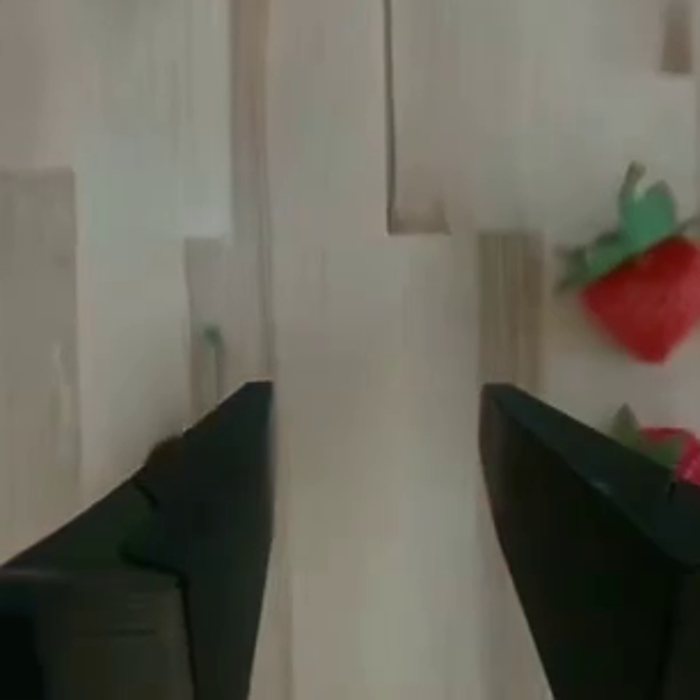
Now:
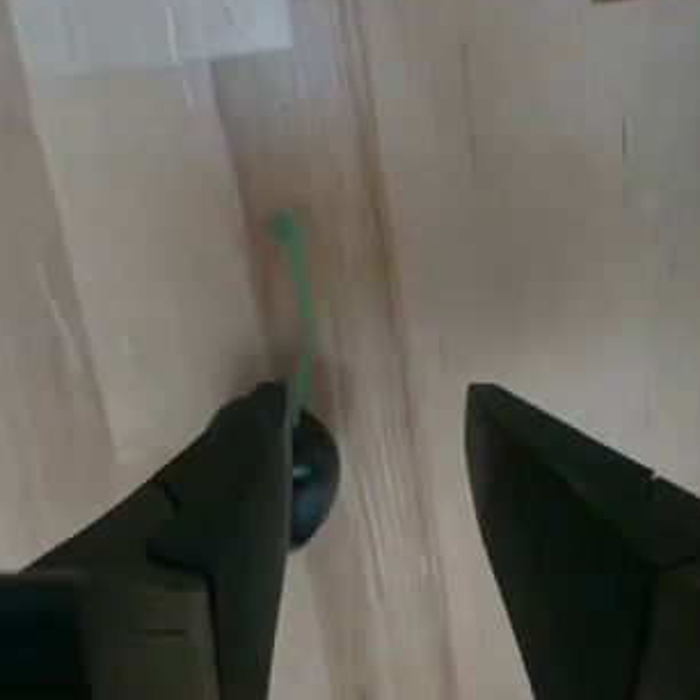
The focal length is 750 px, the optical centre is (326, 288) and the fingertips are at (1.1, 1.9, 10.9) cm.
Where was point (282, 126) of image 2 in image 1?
[219, 280]
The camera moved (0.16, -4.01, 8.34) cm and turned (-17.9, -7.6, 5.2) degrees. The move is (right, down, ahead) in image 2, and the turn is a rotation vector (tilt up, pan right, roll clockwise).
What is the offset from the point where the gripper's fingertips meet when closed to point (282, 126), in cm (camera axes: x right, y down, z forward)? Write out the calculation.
Same point in image 1: (219, 280)
Lens distortion: small
Corrected for the turn = (219, 280) rotated by (17.9, 7.6, -5.2) degrees = (306, 44)
Shift in y = 44 - 126 = -82 px
Pixels from centre = 44 - 288 = -244 px
Depth = (focal length * move down - pixels from centre * move ahead) / shift = (750 * (-4.01) - (-244) * 8.34) / (-82) = (-3007.5 - (-2034.96)) / (-82) = -972.54 / (-82) = 11.9 cm
Right of the camera = (x - centre x) * depth / focal length = (282 - 326) * 11.9 / 750 = -0.7 cm
Down from the camera = (y - centre y) * depth / focal length = (126 - 288) * 11.9 / 750 = -2.6 cm
From the fingertips = (right, down, depth) - fingertips = (-0.7, -2.6, 11.9) - (1.1, 1.9, 10.9) = (-1.8, -4.5, 1.0) cm
Between the fingers? no
